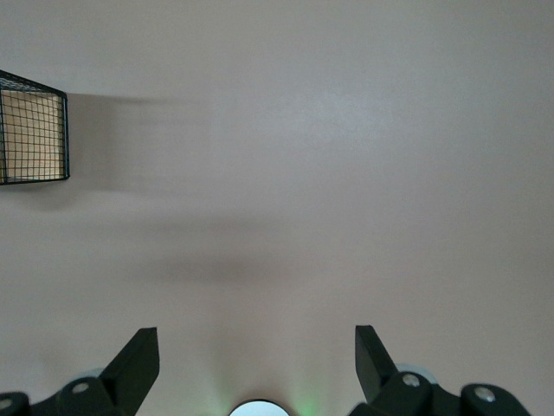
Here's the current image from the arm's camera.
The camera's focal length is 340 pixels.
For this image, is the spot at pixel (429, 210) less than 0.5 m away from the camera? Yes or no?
no
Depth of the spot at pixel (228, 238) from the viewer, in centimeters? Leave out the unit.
64.6
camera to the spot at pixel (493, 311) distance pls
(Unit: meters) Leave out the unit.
0.665
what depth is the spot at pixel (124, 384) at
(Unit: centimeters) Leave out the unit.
11.7
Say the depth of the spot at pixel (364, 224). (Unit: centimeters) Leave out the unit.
64.0
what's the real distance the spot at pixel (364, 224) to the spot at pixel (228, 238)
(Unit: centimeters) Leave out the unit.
26.3
